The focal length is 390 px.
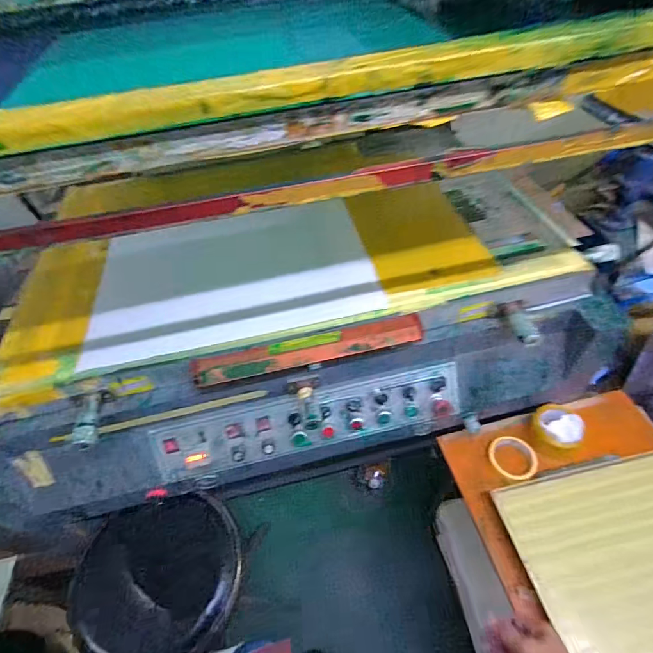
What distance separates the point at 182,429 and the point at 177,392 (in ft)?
0.340

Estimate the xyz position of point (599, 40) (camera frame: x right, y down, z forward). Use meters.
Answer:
(0.249, -0.261, 0.357)

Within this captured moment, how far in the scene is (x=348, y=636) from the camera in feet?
3.773

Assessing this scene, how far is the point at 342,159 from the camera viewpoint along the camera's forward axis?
44.31 inches

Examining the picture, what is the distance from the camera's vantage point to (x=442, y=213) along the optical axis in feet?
2.834

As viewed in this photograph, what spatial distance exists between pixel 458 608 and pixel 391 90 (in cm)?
132.4

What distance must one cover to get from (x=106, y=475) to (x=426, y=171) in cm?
79.7

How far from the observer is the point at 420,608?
3.802 feet

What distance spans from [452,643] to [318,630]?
1.255ft

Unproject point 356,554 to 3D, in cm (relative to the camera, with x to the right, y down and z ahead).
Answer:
(9.9, 74.0, 127.0)

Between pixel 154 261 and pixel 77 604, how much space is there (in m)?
0.688

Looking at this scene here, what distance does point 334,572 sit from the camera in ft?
4.103

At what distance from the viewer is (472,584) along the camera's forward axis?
42.59 inches

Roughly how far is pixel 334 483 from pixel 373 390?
0.717 m

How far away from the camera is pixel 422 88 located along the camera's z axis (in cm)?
36.3

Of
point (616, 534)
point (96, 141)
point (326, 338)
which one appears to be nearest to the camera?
point (96, 141)

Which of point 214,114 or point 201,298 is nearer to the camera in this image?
point 214,114

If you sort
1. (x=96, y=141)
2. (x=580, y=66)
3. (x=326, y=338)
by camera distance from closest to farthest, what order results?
(x=96, y=141), (x=580, y=66), (x=326, y=338)

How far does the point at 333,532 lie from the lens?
1.302 meters

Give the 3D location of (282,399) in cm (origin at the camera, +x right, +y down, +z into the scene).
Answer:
(-8.4, 13.9, 74.7)

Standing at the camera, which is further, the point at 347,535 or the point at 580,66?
the point at 347,535

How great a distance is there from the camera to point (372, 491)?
1329 mm

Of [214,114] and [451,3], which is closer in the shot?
[214,114]
